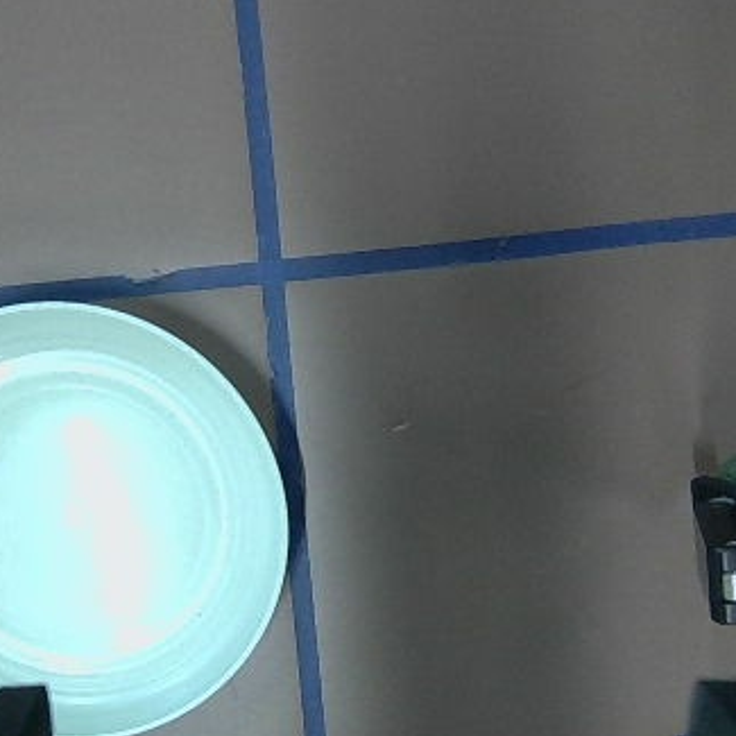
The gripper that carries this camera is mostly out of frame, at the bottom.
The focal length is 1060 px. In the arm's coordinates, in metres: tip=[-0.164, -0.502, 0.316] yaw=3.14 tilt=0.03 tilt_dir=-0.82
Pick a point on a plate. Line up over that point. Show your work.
Plate: at (64, 517)
Where the gripper would land: (350, 417)
Error right in the picture ≈ -0.129 m
Error up in the picture ≈ -0.042 m
Picture right, in the arm's axes = (cos(yaw), sin(yaw)) = (cos(3.14), sin(3.14)) = (-1.000, 0.002)
Picture up, in the arm's axes = (-sin(yaw), cos(yaw)) = (-0.002, -1.000)
Move = error right × picture right + error up × picture up = -0.129 × (-1.000, 0.002) + (-0.042) × (-0.002, -1.000) = (0.129, 0.042) m
Target = tip + move = (-0.164, -0.502) + (0.129, 0.042) = (-0.035, -0.460) m
Length of the move = √(0.129² + 0.042²) = 0.136 m
Lined up before the move (within 0.02 m)? 0.136 ≥ 0.02, so no
